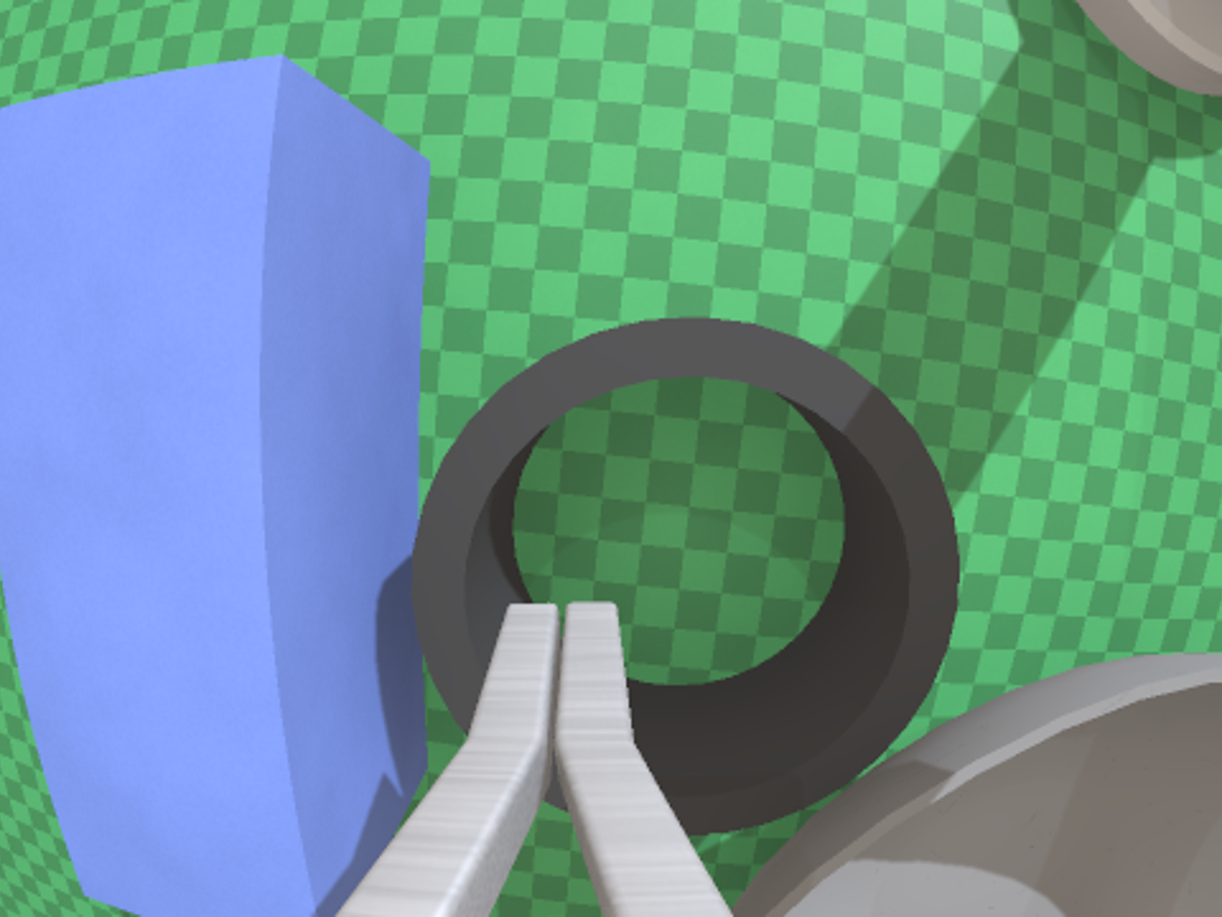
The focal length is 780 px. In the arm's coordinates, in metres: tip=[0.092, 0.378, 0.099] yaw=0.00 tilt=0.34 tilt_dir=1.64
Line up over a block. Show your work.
Block: at (210, 480)
Spot straight below the gripper: (600, 507)
Error right in the picture ≈ -0.049 m
Error up in the picture ≈ 0.022 m
Picture right, in the arm's axes = (cos(yaw), sin(yaw)) = (cos(0.00), sin(0.00)) = (1.000, 0.000)
Picture up, in the arm's axes = (-sin(yaw), cos(yaw)) = (0.000, 1.000)
Move = error right · picture right + error up · picture up = -0.049 · (1.000, 0.000) + 0.022 · (0.000, 1.000) = (-0.049, 0.022) m
New position = tip + move = (0.092, 0.378) + (-0.049, 0.022) = (0.043, 0.400) m
Distance to move = √((-0.049)² + 0.022²) = 0.054 m
Lined up already (within 0.02 m)? 0.054 ≥ 0.02, so no
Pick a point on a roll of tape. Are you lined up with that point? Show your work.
Roll of tape: at (777, 704)
Spot straight below the gripper: (600, 507)
Error right in the picture ≈ 0.038 m
Error up in the picture ≈ -0.038 m
Picture right, in the arm's axes = (cos(yaw), sin(yaw)) = (cos(0.00), sin(0.00)) = (1.000, 0.000)
Picture up, in the arm's axes = (-sin(yaw), cos(yaw)) = (0.000, 1.000)
Move = error right · picture right + error up · picture up = 0.038 · (1.000, 0.000) + (-0.038) · (0.000, 1.000) = (0.038, -0.038) m
New position = tip + move = (0.092, 0.378) + (0.038, -0.038) = (0.130, 0.340) m
Distance to move = √(0.038² + (-0.038)²) = 0.054 m
Lined up (within 0.02 m)? 0.054 ≥ 0.02, so no
